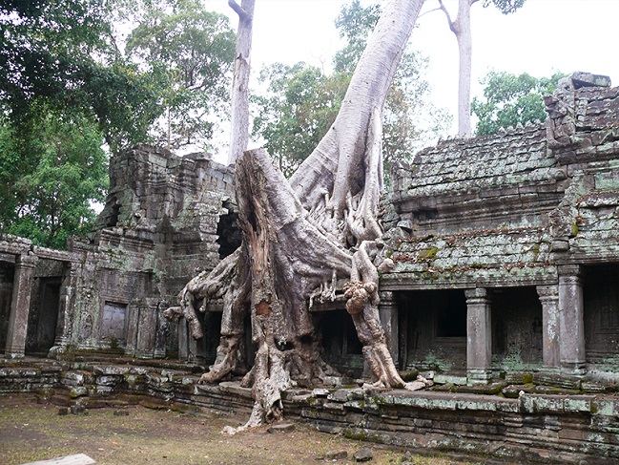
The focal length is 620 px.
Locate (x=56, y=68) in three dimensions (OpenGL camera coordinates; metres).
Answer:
(-5.50, 3.57, -13.49)

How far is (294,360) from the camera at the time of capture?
10781 millimetres

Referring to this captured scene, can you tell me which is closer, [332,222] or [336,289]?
[336,289]

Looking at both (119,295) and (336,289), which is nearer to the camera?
(336,289)

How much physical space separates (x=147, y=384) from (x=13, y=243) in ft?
16.6

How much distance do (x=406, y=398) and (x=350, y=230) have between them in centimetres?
516

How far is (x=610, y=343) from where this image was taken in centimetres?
856

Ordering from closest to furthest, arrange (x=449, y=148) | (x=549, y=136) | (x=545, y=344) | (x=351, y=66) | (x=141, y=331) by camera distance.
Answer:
(x=545, y=344), (x=549, y=136), (x=449, y=148), (x=141, y=331), (x=351, y=66)

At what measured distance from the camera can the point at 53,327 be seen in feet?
56.8

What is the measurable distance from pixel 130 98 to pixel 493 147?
26.7ft

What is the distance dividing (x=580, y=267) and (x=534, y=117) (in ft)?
46.9

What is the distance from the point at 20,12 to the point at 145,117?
12.8 ft

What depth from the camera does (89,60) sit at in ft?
45.3

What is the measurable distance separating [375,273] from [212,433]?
138 inches

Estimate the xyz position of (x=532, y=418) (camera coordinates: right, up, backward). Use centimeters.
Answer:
(259, -216, -719)

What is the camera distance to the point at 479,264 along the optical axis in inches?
355

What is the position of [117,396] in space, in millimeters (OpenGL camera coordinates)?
(-3816, -3266, -12347)

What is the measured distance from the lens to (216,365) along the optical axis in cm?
1156

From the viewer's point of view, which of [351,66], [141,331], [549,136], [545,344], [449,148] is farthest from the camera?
[351,66]

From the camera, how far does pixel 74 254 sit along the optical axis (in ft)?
50.6

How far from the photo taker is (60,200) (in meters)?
22.2

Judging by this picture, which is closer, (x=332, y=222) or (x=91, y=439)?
(x=91, y=439)

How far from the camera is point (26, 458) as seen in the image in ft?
23.6
